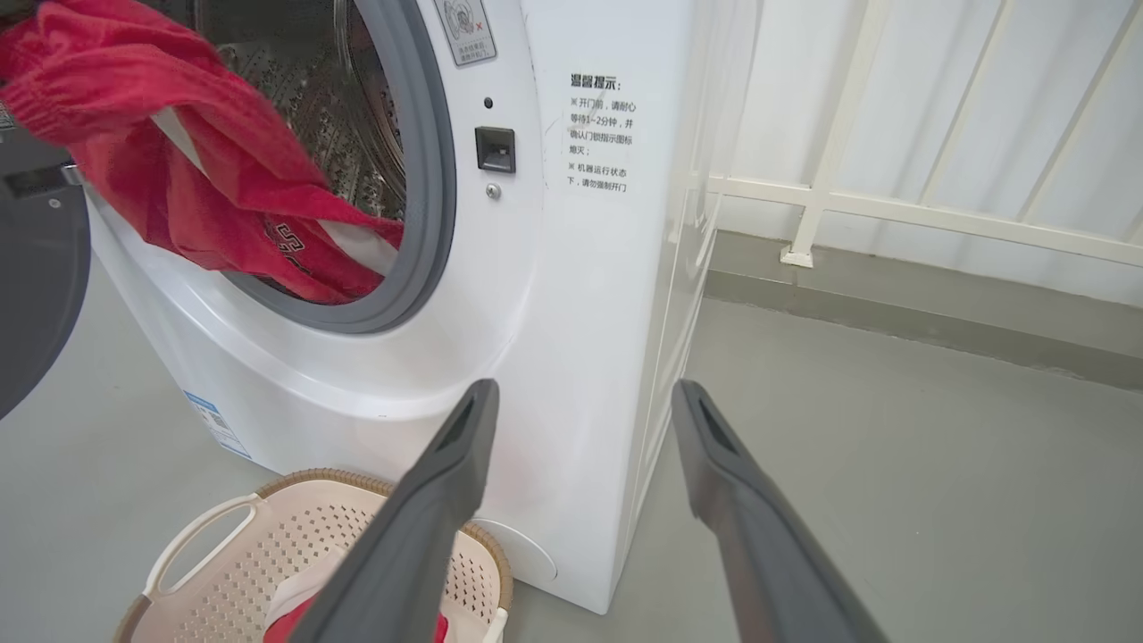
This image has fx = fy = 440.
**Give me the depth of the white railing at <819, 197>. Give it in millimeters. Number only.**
886

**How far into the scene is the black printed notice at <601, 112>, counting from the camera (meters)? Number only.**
0.18

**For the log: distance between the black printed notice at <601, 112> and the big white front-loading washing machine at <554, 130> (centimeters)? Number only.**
2

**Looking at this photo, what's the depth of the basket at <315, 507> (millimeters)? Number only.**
448

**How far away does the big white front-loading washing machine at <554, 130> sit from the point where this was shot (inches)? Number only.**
8

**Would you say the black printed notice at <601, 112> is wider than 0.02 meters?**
yes

